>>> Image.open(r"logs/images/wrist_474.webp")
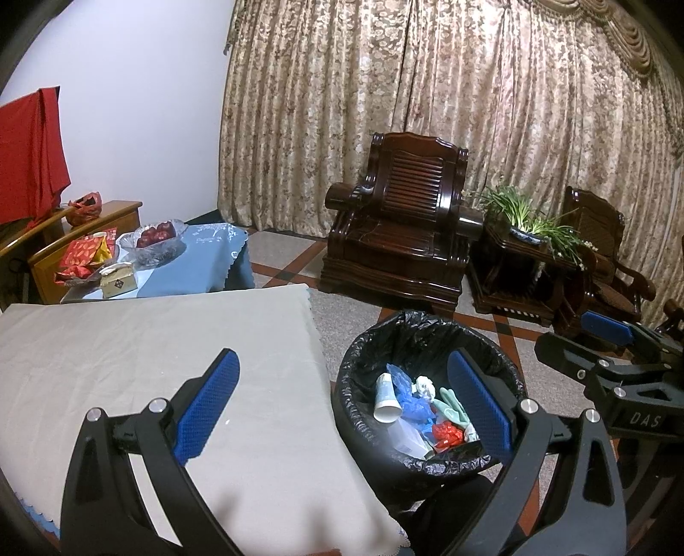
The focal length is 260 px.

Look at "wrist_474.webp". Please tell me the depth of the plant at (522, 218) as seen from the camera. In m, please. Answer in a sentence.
Measured from the camera, the plant at (522, 218) is 1.34 meters away.

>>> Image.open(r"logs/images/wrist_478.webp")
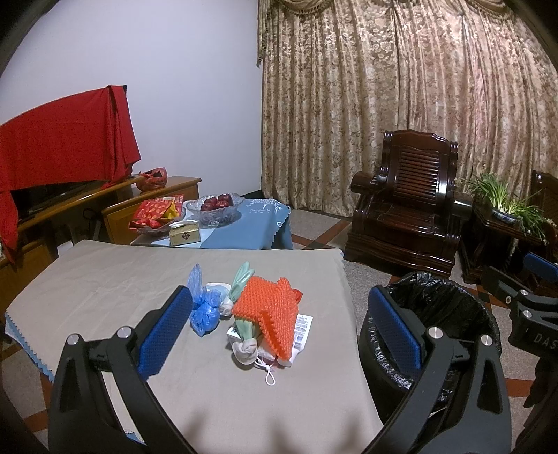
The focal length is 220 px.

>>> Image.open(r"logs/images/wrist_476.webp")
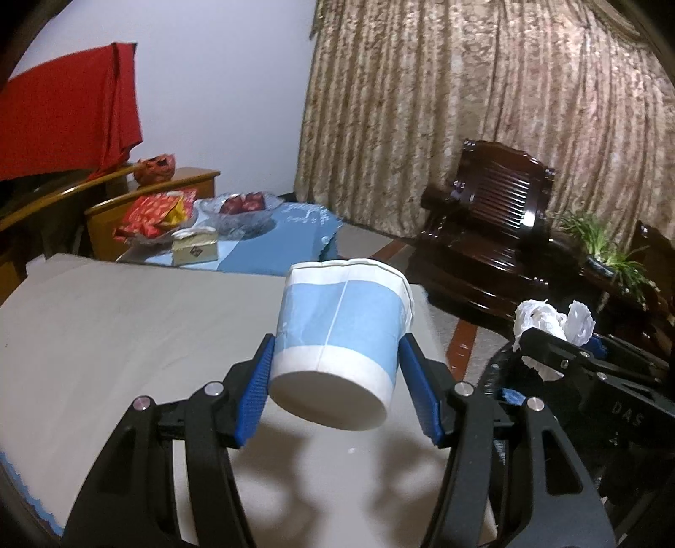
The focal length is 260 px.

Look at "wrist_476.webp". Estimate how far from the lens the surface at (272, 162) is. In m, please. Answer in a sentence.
Seen from the camera, the surface at (272, 162) lies at a depth of 2.17 meters.

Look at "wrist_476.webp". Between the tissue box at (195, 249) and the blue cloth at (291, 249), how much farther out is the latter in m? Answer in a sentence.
Compared with the tissue box at (195, 249), the blue cloth at (291, 249) is farther from the lens by 0.14 meters.

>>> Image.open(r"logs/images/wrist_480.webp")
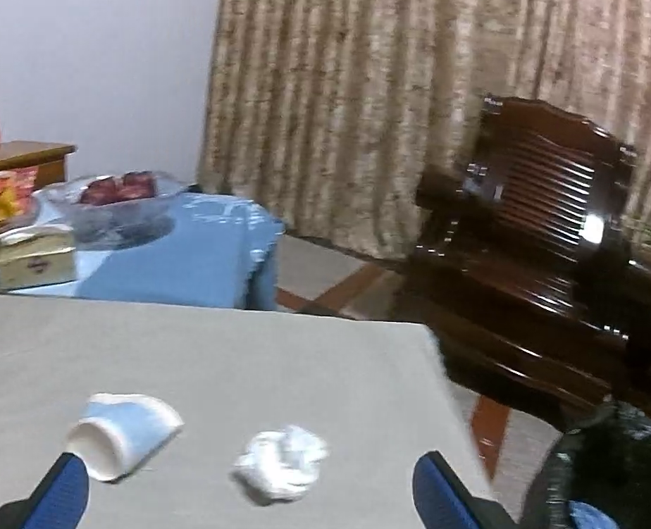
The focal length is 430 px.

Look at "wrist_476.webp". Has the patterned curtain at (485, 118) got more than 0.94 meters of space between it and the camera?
yes

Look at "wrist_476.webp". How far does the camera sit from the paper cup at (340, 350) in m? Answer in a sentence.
The range from the camera to the paper cup at (340, 350) is 0.09 meters.

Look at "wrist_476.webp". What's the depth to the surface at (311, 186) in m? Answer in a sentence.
The picture puts the surface at (311, 186) at a depth of 2.48 meters.

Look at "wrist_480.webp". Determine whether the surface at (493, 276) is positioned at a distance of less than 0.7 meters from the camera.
no

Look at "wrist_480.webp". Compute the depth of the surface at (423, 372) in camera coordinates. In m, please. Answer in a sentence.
The camera sees the surface at (423, 372) at a depth of 0.48 meters.

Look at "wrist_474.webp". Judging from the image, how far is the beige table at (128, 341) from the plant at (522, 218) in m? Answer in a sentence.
The distance from the beige table at (128, 341) to the plant at (522, 218) is 1.91 meters.

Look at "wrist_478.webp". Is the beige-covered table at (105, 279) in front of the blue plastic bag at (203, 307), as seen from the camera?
no

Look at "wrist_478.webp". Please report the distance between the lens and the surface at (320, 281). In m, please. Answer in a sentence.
The surface at (320, 281) has a depth from the camera of 0.55 meters.

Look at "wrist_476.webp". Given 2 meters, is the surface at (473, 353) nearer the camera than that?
yes

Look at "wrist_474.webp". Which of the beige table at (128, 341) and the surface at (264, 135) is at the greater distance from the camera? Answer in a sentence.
Comparing how far the beige table at (128, 341) and the surface at (264, 135) are from the camera, the farther is the surface at (264, 135).

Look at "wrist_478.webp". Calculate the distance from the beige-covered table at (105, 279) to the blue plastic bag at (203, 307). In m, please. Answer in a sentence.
The beige-covered table at (105, 279) and the blue plastic bag at (203, 307) are 0.44 meters apart.

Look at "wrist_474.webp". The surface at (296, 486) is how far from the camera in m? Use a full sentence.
The distance from the camera to the surface at (296, 486) comes out to 0.26 meters.

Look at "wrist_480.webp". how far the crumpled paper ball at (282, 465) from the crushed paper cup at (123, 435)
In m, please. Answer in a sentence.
The estimated distance from the crushed paper cup at (123, 435) to the crumpled paper ball at (282, 465) is 0.12 meters.

